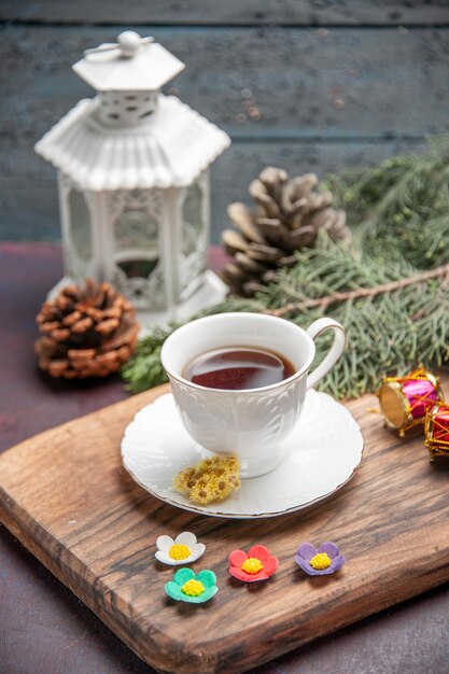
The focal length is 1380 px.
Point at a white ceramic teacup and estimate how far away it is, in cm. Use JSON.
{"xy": [247, 407], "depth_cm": 80.8}
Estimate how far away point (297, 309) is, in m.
0.98
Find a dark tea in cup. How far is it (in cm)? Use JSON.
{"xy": [238, 368], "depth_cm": 85.7}
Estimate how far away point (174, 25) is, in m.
1.24
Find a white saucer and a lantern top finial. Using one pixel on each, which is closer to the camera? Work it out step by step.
White saucer: at (257, 495), depth ~ 82.2 cm
Lantern top finial: at (128, 65), depth ~ 99.3 cm
Compare the depths: 82.2 < 99.3
Answer: white saucer
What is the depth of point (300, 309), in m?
0.98
